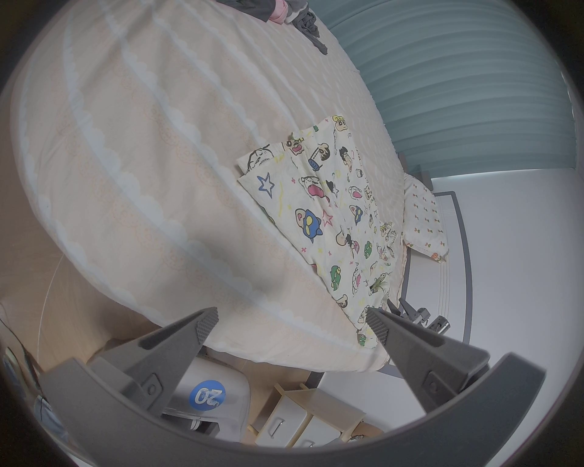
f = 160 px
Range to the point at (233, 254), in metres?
0.154 m
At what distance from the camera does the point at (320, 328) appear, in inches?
9.8 in
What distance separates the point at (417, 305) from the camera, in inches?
30.6 in
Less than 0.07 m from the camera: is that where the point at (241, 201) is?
No
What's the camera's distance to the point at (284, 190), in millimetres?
187 mm
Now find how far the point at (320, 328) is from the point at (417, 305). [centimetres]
96.1 cm
